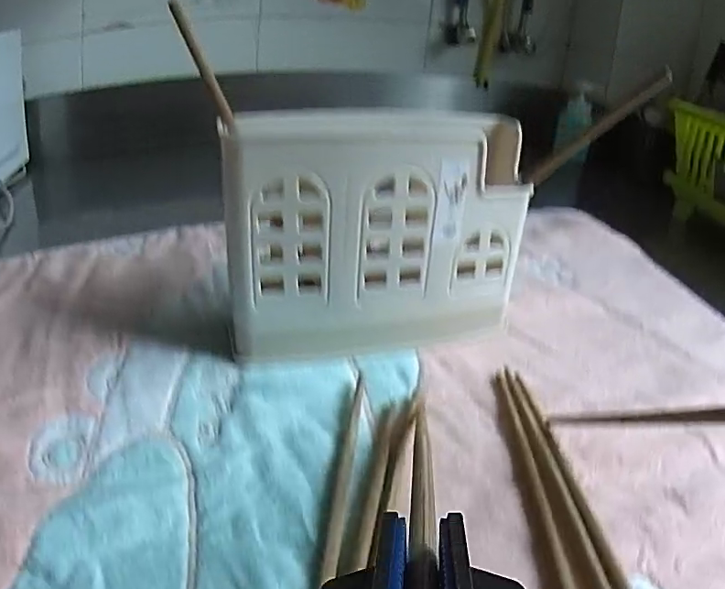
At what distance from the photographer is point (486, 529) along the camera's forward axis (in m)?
0.239

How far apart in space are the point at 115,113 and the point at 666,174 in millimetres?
945

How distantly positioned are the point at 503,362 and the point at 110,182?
2.116ft

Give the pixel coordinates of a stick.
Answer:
(723, 414)

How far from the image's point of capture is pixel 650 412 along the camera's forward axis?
0.309 meters

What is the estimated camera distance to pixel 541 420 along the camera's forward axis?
0.990ft

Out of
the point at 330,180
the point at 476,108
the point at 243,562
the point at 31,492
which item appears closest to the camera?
the point at 243,562

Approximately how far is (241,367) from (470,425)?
0.144 meters

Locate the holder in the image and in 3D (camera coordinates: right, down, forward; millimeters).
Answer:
(371,254), at (5, -24, 331)

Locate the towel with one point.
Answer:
[55,529]

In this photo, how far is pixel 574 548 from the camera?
227 millimetres

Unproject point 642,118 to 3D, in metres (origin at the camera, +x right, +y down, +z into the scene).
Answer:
(0.533, -0.367, 0.982)

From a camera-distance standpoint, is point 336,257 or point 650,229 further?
point 650,229

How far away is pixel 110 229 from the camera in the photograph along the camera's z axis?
58.0cm

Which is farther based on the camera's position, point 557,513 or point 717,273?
point 717,273

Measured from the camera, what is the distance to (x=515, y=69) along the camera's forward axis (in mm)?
1108

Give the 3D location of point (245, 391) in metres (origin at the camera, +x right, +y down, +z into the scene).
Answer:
(-0.069, 0.055, 0.323)

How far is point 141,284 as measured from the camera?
17.34 inches

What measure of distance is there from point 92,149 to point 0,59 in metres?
0.288

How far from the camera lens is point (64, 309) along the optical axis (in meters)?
0.403
